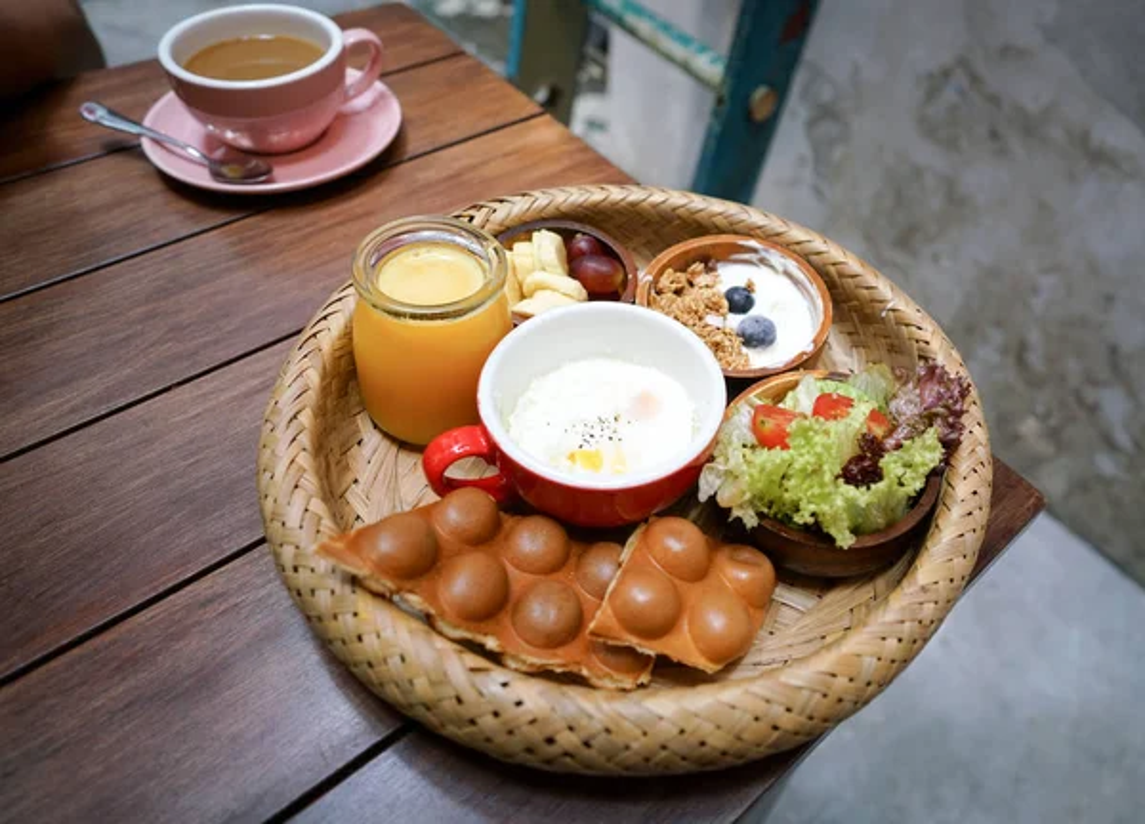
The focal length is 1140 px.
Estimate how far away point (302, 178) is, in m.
0.637
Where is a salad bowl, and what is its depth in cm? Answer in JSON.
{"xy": [817, 542], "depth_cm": 45.4}
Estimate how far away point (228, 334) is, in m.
0.558
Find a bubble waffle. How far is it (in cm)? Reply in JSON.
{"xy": [497, 584], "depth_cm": 42.0}
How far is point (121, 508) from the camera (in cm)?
48.0
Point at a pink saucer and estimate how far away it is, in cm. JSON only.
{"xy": [289, 168], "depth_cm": 64.4}
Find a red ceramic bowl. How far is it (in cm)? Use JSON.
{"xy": [541, 361], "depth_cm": 50.5}
